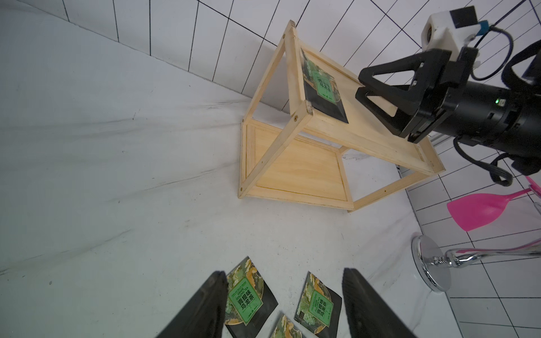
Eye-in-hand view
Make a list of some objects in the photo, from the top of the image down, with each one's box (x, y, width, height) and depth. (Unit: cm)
- wooden shelf rack: [238, 21, 207, 191]; 46.4 cm
- pink plastic scoop: [447, 176, 94, 55]; 49.7 cm
- chrome metal stand: [412, 235, 129, 57]; 55.8 cm
- black green packet: [225, 257, 53, 81]; 29.5 cm
- black green packet: [294, 272, 48, 66]; 34.5 cm

